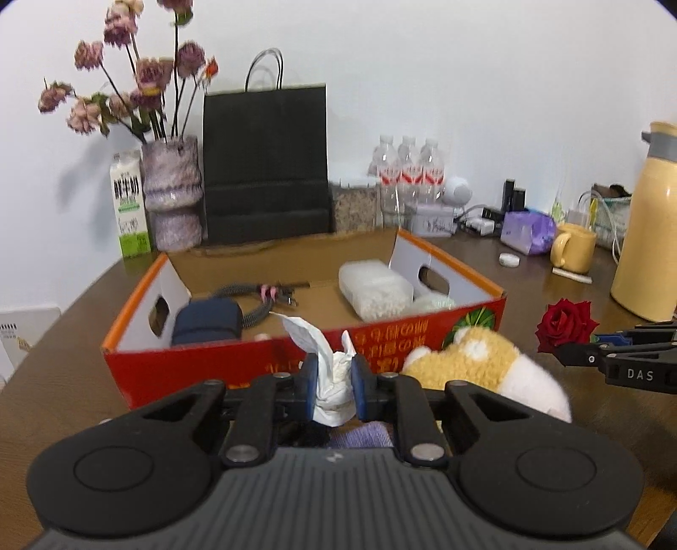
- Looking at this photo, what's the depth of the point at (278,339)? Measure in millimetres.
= 201
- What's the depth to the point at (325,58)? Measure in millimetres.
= 616
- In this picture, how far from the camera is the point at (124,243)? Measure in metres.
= 0.589
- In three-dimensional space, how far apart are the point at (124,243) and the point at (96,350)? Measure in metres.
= 0.396
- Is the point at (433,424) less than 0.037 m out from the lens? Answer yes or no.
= no
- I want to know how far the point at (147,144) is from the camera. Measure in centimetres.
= 51.6
